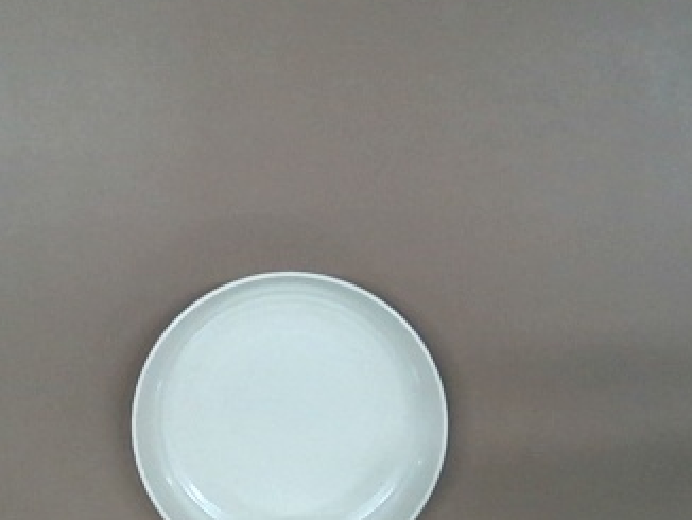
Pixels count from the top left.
Along the viewing direction, how far away is the beige plate seen at [291, 423], in cm? No need to be exact. Just the number. 53
Roughly how far is the surface at [359, 32] from the beige plate seen at [291, 423] in the actual scene, in cm? No need to be exact. Just the number. 25
At what distance from the camera does the surface at [315, 514] appear, in cm? No need to be exact. Just the number. 53
Let me know the depth of the surface at [196, 181]. (Unit: cm) No need to be exact. Just the number. 52
What's the z-distance of the surface at [238, 400] from the camera, in cm? No need to be exact. Just the number. 52
depth from camera for the surface at [423, 512]
(Unit: cm) No need to be exact. Just the number. 54
Less than 120 centimetres between the lens and the surface at [52, 463]? Yes.
How far away from the viewer does the surface at [268, 238] sit, in cm? No need to be exact. Just the number. 53
